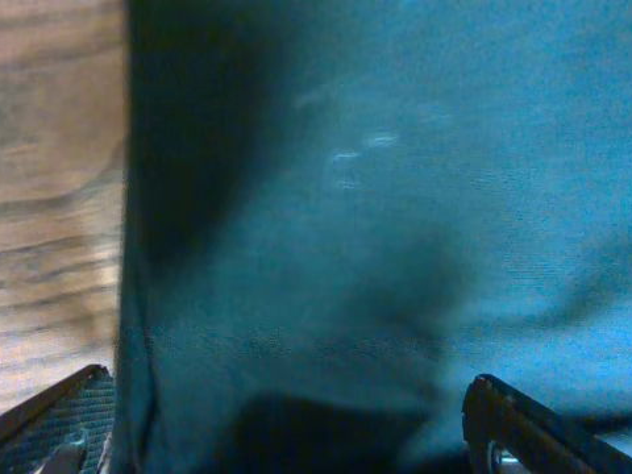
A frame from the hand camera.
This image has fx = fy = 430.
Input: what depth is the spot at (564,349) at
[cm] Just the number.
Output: 13.0
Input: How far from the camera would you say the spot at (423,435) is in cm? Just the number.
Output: 13.6
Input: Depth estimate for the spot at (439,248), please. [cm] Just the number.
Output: 10.8
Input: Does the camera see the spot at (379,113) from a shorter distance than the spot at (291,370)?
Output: Yep.
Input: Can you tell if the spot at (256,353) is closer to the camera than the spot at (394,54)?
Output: Nope.
